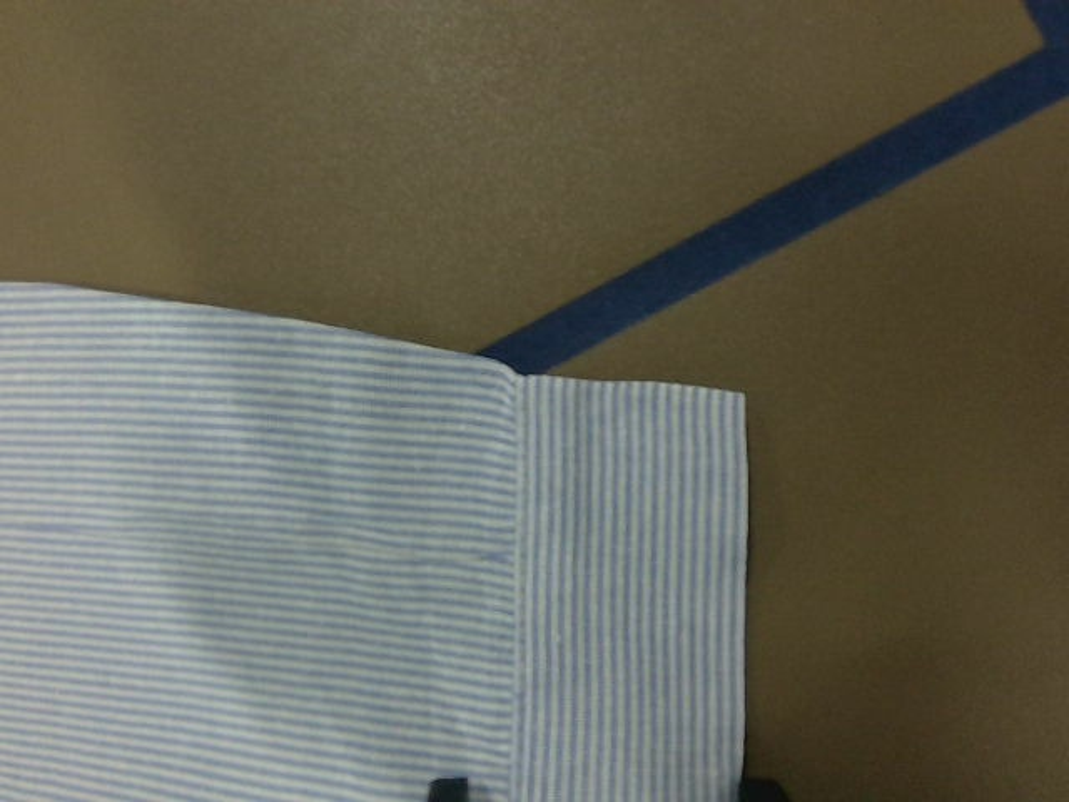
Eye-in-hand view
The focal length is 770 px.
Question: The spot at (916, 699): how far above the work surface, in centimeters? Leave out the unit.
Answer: 0

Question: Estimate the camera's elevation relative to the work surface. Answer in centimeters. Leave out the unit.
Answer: 15

